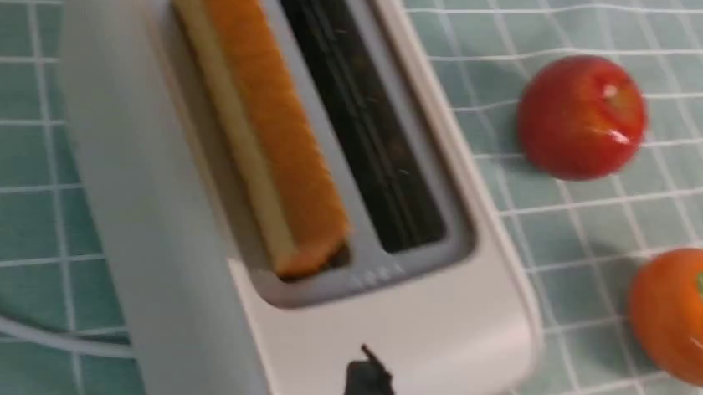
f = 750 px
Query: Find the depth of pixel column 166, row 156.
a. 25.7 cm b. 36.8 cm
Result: a.
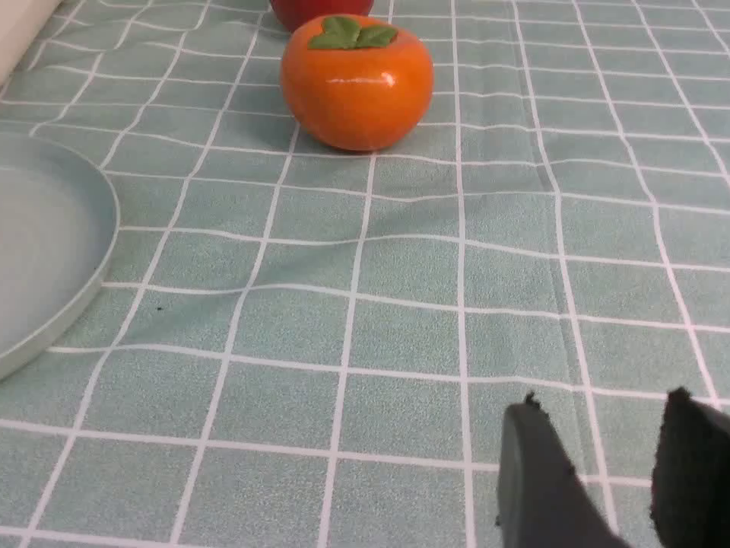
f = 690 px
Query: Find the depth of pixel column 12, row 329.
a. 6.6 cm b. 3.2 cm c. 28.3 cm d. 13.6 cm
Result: c.
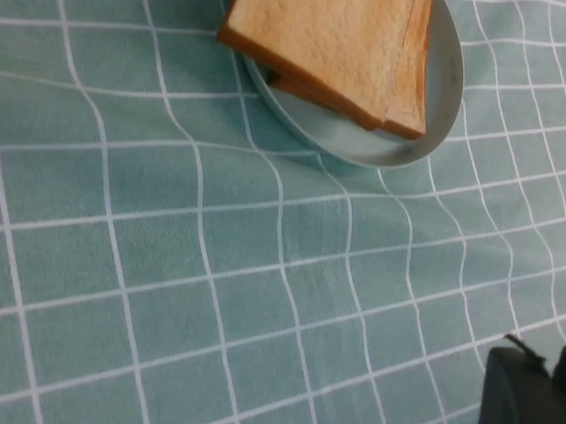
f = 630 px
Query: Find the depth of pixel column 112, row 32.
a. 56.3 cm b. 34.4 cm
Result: b.
